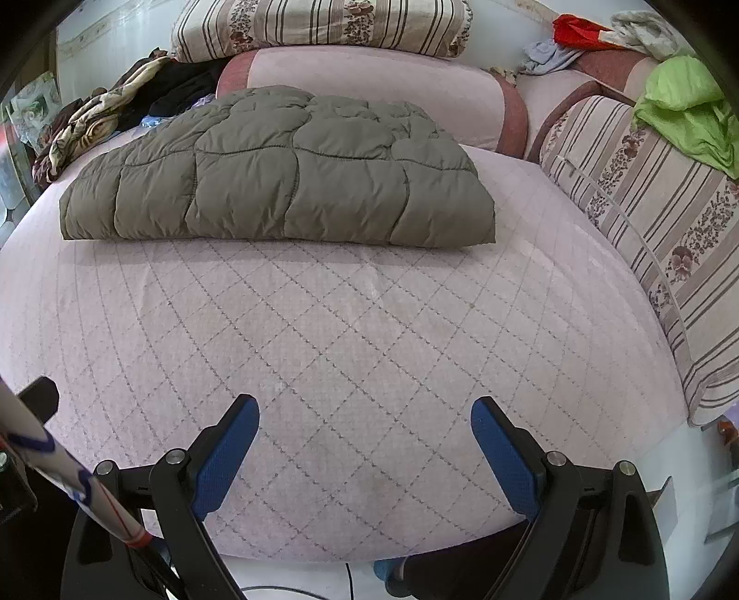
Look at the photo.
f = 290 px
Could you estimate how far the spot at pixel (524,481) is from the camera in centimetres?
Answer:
6.3 cm
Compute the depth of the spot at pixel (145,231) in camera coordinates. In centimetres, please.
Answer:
21.6 cm
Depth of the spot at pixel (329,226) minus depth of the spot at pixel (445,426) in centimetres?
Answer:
6.3 cm
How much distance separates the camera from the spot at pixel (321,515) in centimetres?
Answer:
13.6 cm
